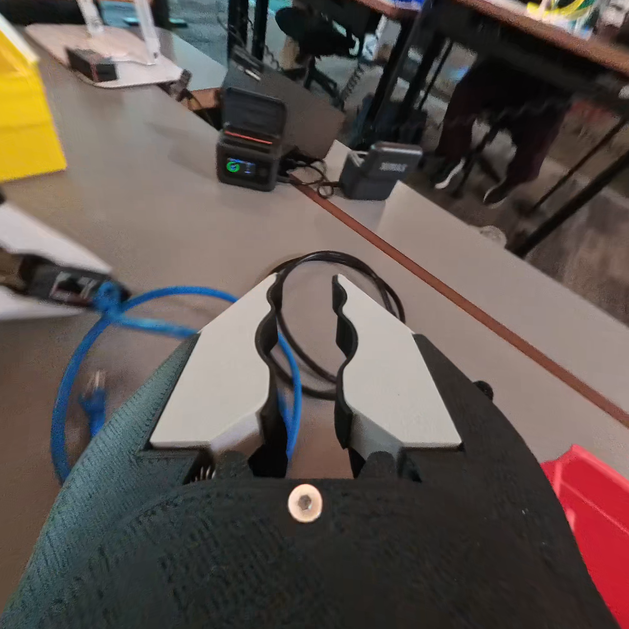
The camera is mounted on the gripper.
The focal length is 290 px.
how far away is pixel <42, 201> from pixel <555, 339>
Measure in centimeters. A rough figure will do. 59 centimeters
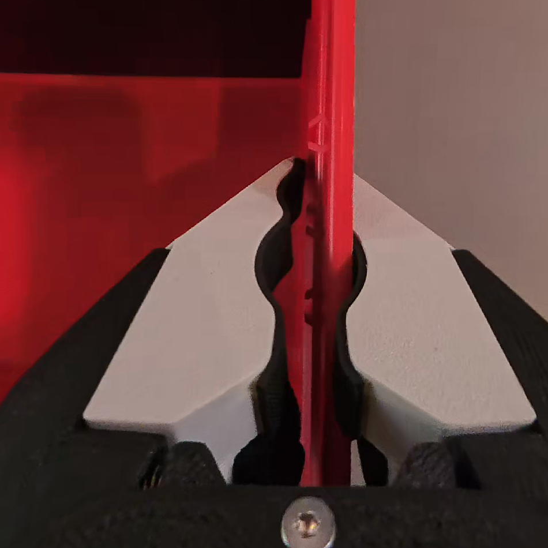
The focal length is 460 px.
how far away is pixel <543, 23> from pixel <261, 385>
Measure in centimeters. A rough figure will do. 21 centimeters
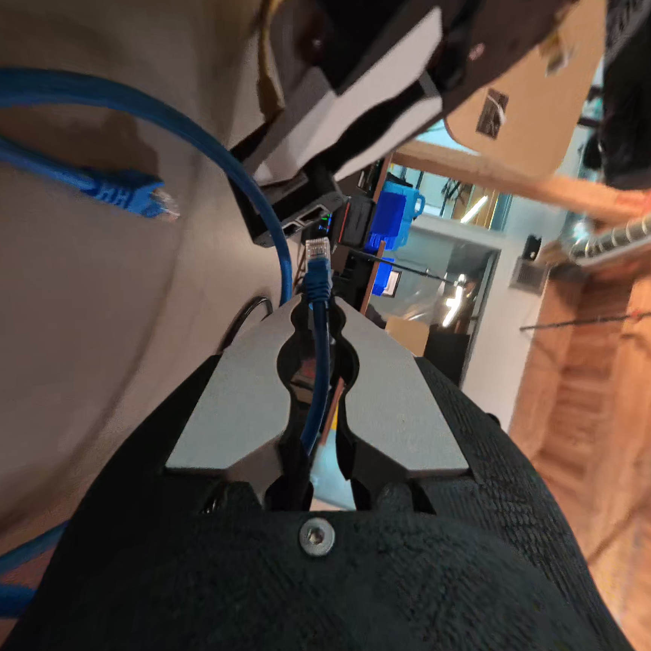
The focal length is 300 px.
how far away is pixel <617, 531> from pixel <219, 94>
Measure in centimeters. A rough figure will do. 369 centimeters
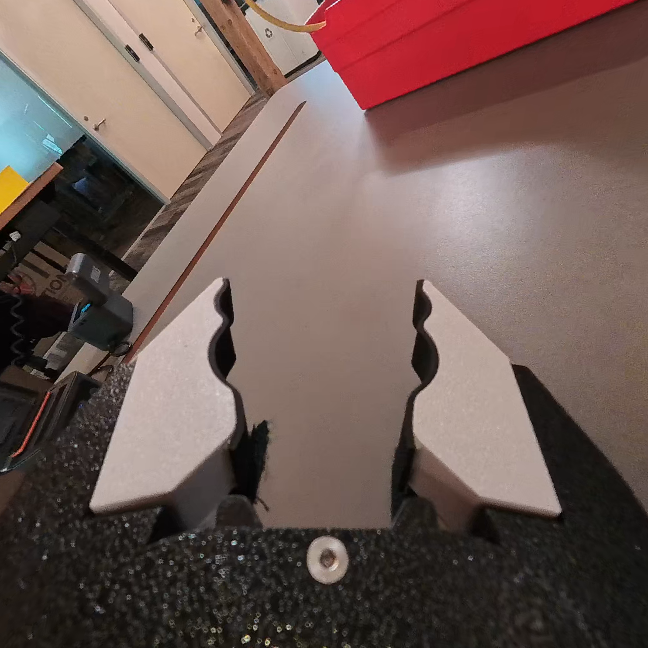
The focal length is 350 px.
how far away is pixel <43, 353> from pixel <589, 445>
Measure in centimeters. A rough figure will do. 389 centimeters
